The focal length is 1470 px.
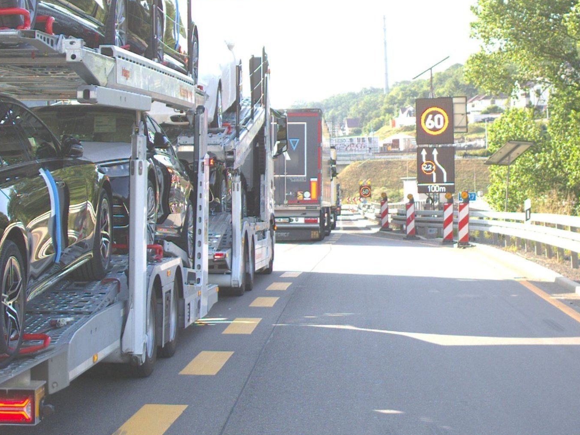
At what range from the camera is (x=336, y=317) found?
670 inches

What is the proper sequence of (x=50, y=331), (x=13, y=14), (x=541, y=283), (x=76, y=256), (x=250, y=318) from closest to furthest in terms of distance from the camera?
(x=13, y=14) → (x=50, y=331) → (x=76, y=256) → (x=250, y=318) → (x=541, y=283)

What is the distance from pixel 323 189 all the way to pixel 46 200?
35.2 meters

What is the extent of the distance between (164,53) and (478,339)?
13.7 ft

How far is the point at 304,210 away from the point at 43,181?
35633 mm

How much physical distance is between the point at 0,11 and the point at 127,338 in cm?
351

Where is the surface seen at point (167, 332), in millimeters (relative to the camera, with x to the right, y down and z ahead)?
(-975, 910, 11718)

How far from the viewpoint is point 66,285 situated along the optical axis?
1058 cm

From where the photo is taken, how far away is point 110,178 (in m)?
12.0

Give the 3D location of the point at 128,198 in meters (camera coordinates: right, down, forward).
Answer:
(-1.13, -0.13, 10.25)

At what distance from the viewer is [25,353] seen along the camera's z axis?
8.42 m

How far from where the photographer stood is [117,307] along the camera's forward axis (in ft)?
35.2

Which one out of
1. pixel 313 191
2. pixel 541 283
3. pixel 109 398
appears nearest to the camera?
pixel 109 398

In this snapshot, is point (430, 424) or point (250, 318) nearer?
point (430, 424)

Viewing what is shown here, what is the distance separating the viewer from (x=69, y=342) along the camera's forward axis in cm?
866

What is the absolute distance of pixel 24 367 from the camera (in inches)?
301

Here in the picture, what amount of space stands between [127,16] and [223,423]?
351cm

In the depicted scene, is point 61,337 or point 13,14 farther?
point 61,337

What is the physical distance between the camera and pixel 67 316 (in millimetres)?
9580

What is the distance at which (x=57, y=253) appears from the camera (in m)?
9.03

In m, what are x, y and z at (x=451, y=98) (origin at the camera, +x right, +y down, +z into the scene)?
(5.79, -4.24, 52.83)

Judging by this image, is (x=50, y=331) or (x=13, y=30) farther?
(x=50, y=331)

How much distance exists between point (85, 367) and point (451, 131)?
44.6 meters
